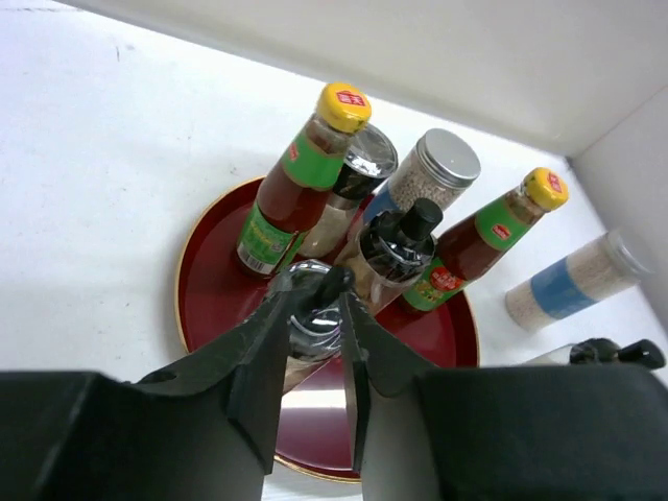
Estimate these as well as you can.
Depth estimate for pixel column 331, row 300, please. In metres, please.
About 0.242 m
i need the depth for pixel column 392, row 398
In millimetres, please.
About 42 mm
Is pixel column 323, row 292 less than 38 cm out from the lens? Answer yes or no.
Yes
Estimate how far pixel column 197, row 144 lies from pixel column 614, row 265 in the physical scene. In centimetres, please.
About 44.2 cm
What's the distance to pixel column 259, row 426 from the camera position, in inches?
About 3.7 in
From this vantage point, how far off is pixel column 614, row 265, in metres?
About 0.396 m
